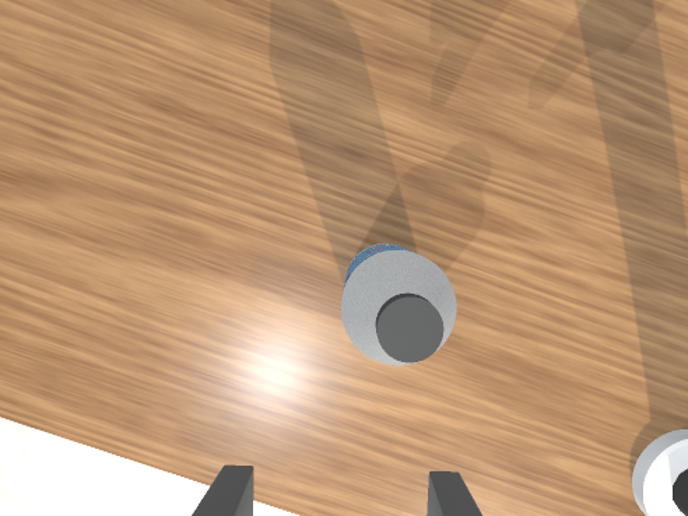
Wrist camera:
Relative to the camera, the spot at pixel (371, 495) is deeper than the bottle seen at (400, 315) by 20.5 centimeters.
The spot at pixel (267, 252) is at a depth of 42.3 centimeters.
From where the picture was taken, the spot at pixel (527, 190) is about 41.6 centimeters away.
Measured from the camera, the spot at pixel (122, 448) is 43.5 centimeters away.
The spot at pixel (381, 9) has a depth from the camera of 41.0 centimeters.
